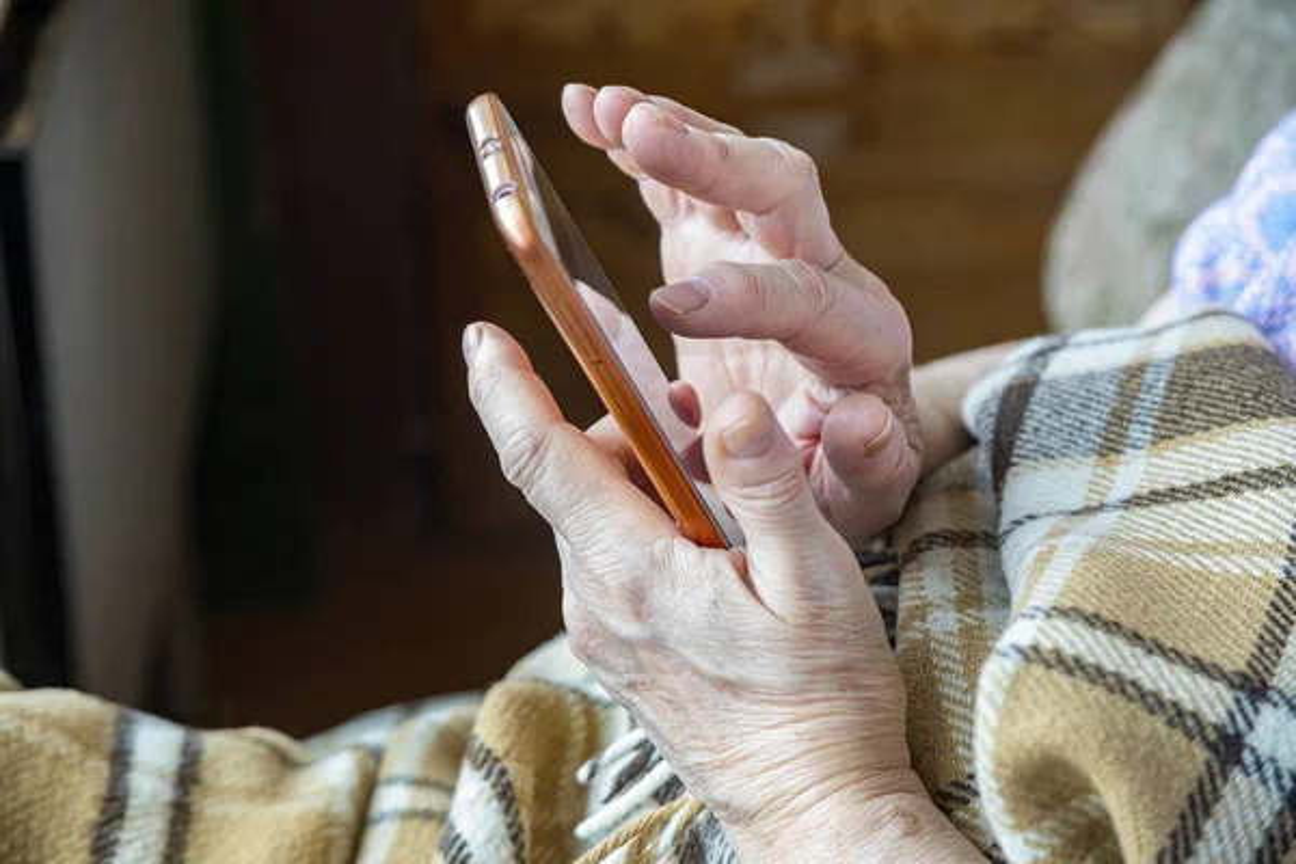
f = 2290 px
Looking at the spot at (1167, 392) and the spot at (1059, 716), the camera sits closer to the spot at (1059, 716).
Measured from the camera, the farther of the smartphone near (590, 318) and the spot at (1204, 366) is the spot at (1204, 366).
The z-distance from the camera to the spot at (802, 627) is 67.3 centimetres.
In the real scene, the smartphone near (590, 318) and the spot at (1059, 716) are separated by 16.6 centimetres, point to point.
